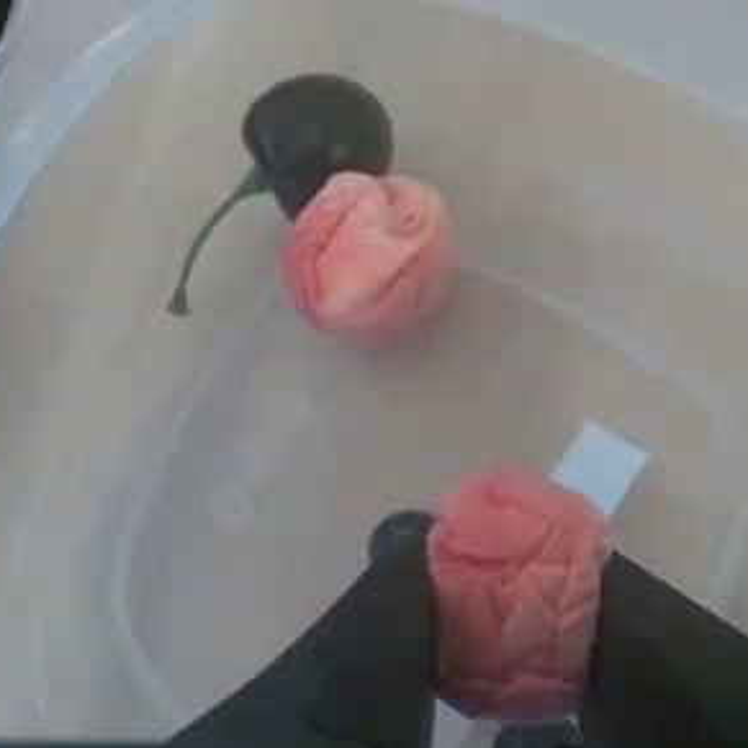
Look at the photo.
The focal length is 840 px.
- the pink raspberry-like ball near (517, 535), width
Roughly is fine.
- 2cm
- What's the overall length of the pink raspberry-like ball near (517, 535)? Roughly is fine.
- 3cm
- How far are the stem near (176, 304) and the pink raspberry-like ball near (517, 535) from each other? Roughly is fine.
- 11cm
